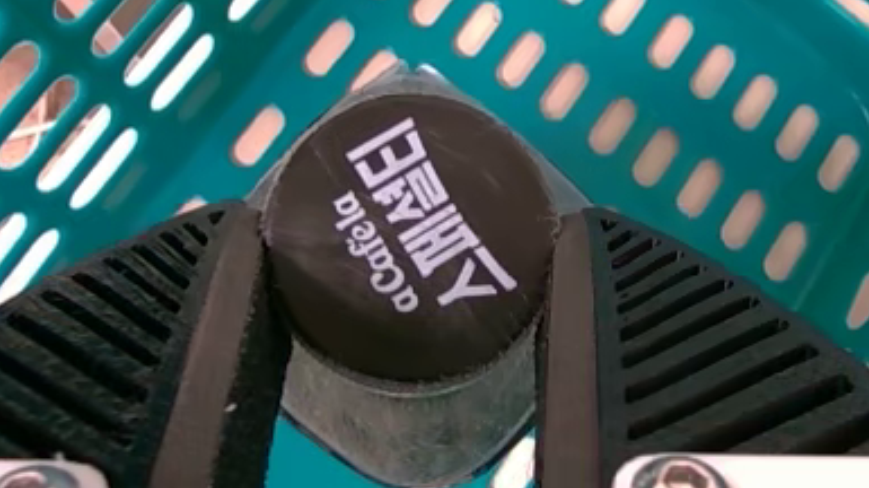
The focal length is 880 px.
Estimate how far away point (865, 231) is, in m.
0.29
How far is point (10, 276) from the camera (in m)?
0.23
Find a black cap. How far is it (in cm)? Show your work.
Location: (409, 224)
Edge pixels: (383, 378), (432, 95)
Apparent size = √((432 - 383)² + (378 - 95)²) = 287 px
Real size ≈ 3.9 cm
Distance from the camera = focal length · real size / apparent size = 880 · 3.9 / 287 = 12.0 cm
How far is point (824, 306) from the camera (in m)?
0.28
